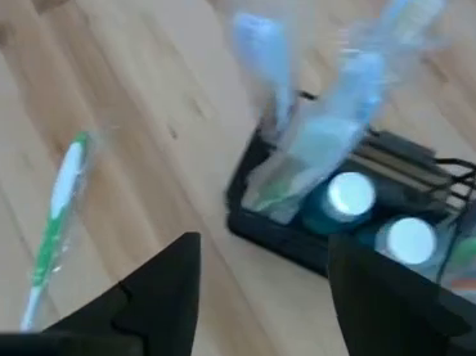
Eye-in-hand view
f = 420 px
From the camera's view, which way should the white cap at <351, 194> not be slid if it is meant to get closer to the toothbrush at <72, 172> sideways: right or left?
Right
After a left-right mirror of this image, would the white cap at <351, 194> sit in the left or right half?
Left
For which would a laser rangefinder at the camera measure a shorter light flight time: the white cap at <351, 194> or the toothbrush at <72, 172>?
The white cap
If this image were projected onto a see-through screen, is the toothbrush at <72, 172> on the left or right for viewers behind the screen?
Right
